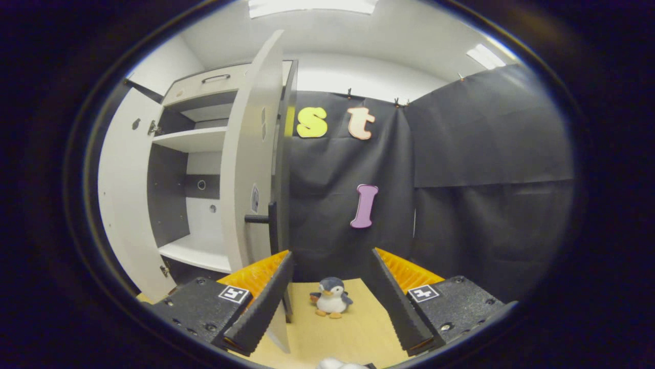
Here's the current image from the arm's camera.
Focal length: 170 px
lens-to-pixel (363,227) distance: 92 centimeters
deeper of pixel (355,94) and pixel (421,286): pixel (355,94)
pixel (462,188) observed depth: 59 centimeters
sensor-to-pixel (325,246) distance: 90 centimeters
